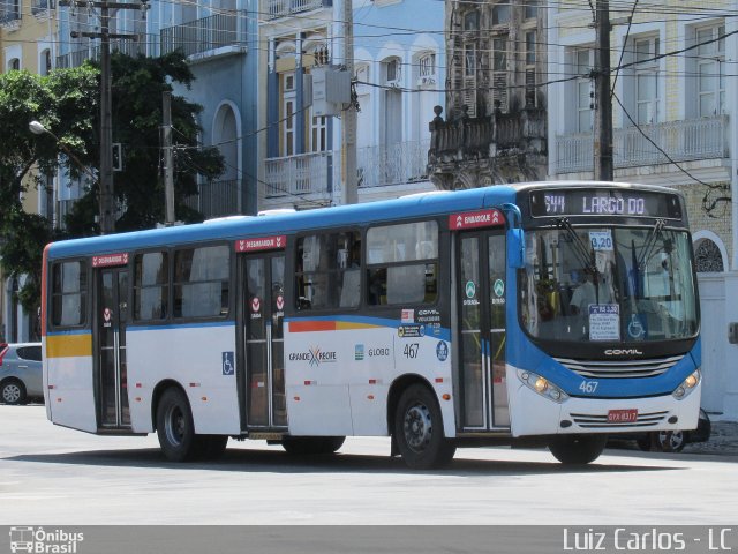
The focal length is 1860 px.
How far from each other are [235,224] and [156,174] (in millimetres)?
25360

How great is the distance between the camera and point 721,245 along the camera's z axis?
3388 centimetres

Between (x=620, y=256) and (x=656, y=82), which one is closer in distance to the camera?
(x=620, y=256)

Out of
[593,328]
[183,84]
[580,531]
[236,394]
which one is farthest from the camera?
[183,84]

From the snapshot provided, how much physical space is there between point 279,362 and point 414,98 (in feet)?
64.2

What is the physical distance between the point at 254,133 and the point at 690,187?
15615mm

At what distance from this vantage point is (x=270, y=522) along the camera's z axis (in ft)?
45.9

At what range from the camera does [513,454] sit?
2564 cm

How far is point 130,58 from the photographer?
4803cm

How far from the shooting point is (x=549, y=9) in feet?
122

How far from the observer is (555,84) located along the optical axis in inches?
1464

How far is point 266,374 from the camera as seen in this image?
22.8 meters

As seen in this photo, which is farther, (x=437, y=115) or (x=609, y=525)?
(x=437, y=115)

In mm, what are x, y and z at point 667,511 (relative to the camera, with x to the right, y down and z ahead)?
(2292, 1805, 14273)

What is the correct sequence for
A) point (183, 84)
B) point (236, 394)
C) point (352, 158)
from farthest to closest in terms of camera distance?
point (183, 84), point (352, 158), point (236, 394)

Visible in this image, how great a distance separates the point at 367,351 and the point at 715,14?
1531cm

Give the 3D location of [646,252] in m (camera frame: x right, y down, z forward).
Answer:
(2.96, -0.26, 19.80)

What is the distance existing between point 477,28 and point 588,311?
2064 cm

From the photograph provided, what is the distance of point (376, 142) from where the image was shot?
42344mm

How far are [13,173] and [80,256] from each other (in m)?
22.9

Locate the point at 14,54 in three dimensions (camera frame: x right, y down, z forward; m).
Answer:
(-11.29, -7.07, 59.09)

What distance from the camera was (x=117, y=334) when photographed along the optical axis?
83.8 ft

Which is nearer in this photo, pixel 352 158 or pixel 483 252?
pixel 483 252
